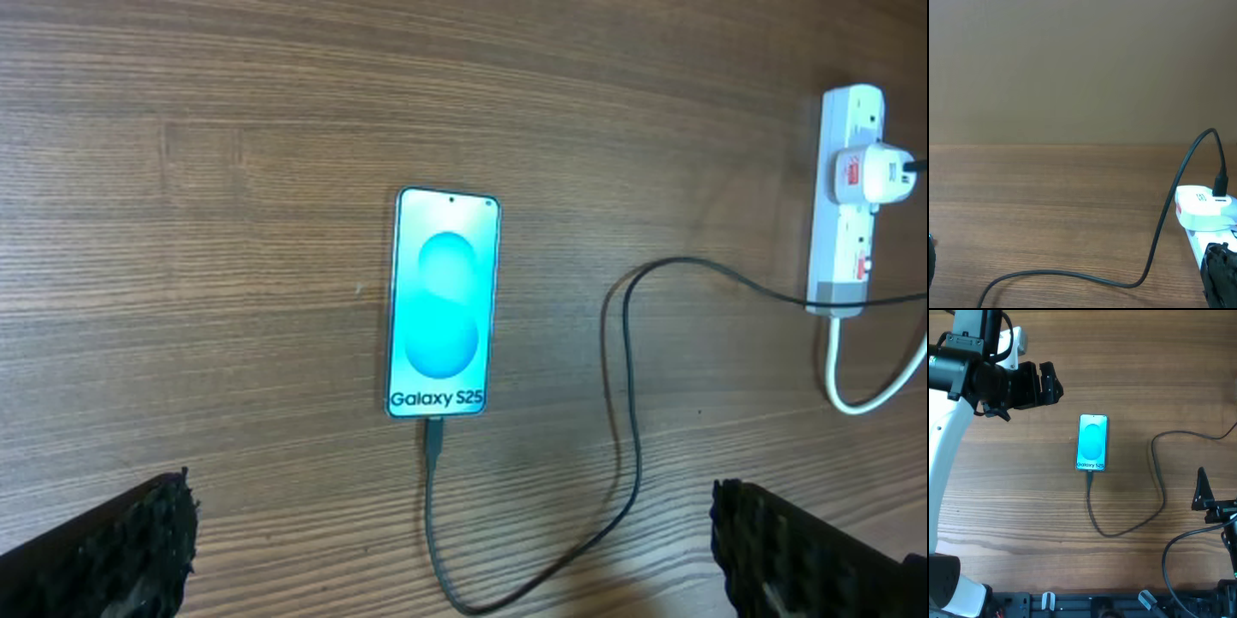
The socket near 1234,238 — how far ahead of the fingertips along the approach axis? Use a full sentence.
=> Only counting the approach direction, the socket near 1234,238 is forward of the fingertip plane by 7.1 in.
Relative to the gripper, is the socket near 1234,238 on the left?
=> Nope
